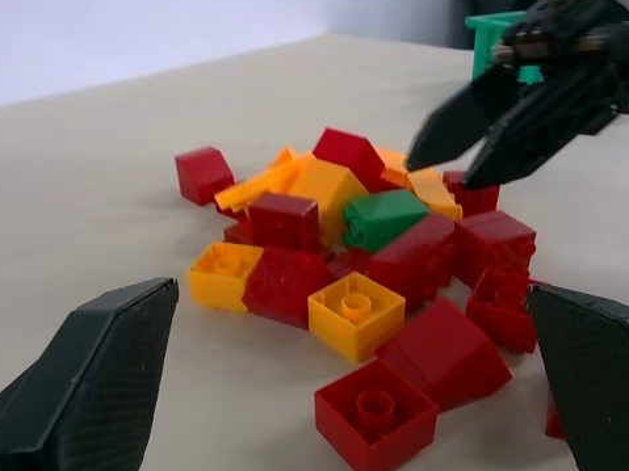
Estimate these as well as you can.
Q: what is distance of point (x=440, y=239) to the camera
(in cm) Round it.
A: Point (x=440, y=239) sits about 26 cm away.
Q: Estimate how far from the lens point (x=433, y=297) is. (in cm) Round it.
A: It's roughly 26 cm from the lens.
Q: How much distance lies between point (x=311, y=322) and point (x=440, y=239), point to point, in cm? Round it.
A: Around 8 cm, point to point.
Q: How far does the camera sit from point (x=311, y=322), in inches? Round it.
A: It's 9 in away.
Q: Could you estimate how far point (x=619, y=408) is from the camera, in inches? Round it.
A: The depth is 3 in.
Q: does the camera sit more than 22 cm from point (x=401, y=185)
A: yes
